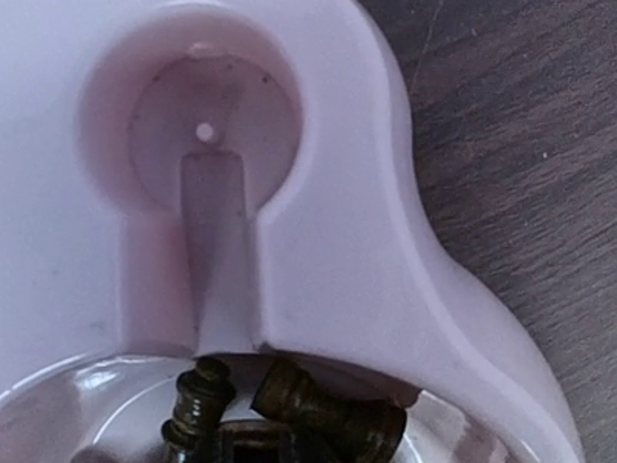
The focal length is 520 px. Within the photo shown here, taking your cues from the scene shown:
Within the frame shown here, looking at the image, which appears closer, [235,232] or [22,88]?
[22,88]

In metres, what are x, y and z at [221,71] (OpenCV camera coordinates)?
(-0.016, -0.029, 0.091)

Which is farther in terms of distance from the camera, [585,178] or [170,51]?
[585,178]

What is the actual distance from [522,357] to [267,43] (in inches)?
2.71

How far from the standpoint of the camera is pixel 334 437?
0.102 meters

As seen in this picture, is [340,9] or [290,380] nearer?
[340,9]

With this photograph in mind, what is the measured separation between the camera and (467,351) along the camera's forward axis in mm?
75

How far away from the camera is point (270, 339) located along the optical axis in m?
0.074

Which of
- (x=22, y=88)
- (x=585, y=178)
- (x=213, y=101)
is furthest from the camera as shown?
(x=585, y=178)

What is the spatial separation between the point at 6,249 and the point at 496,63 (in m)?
0.118

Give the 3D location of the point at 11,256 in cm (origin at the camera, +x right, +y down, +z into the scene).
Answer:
(-4.5, 0.5, 7.1)

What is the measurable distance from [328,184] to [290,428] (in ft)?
0.173

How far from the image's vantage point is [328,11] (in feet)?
0.231

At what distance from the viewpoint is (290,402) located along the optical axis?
0.322 ft

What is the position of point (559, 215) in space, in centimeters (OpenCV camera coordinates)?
(6.6, -0.3, 12.6)

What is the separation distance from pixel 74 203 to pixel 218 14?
1.39 inches

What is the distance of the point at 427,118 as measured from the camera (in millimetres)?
123

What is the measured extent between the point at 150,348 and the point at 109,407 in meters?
0.041

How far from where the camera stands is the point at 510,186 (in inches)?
4.91

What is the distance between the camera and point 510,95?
123 millimetres

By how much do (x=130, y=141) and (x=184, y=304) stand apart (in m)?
0.032

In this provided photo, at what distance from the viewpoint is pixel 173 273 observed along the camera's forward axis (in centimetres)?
8.9

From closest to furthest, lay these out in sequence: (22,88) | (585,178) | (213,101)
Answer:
(22,88)
(213,101)
(585,178)
